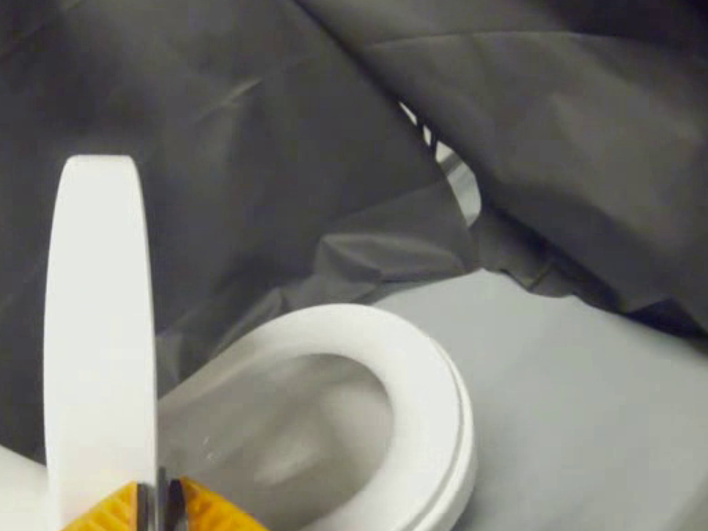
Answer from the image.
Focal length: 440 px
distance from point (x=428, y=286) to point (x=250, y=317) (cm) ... 45.6
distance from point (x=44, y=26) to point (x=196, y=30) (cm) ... 29.6
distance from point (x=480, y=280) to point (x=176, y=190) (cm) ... 72.2
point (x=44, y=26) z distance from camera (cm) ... 56.4
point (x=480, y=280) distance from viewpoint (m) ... 1.019
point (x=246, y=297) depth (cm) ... 105.3
